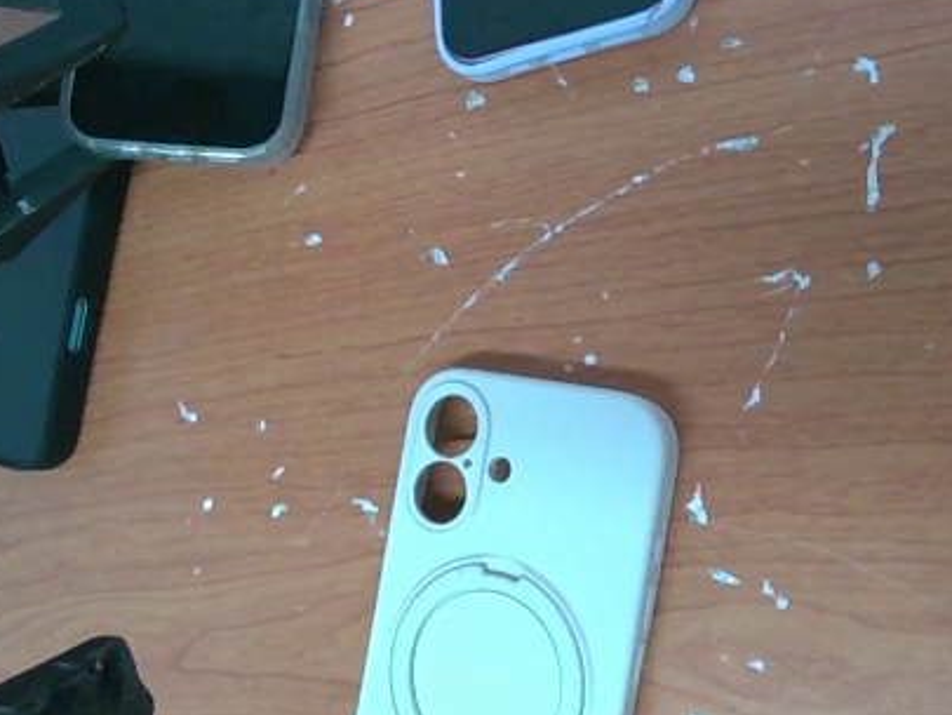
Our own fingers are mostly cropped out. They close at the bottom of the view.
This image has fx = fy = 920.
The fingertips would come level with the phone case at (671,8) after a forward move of 179 mm.
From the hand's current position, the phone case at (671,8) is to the right.
